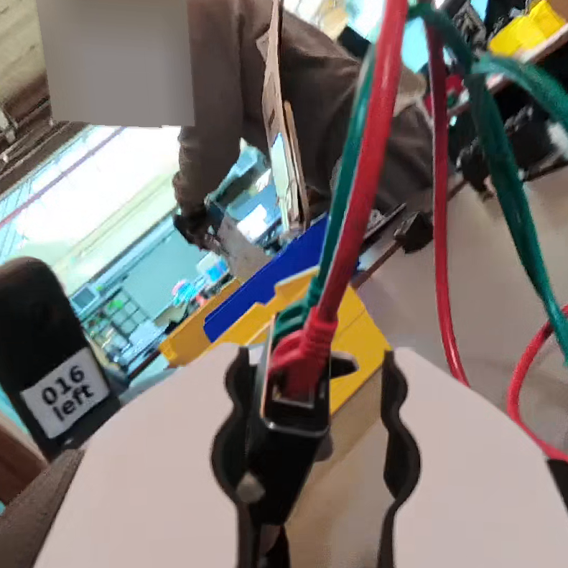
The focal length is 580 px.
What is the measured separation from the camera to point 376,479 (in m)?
0.35

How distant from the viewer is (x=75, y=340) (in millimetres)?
286

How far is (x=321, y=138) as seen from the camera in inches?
54.25

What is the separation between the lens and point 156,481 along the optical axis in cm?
8.5

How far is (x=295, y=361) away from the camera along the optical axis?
0.544 feet

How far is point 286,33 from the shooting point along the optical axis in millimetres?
1351

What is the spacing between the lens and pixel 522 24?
2.32m
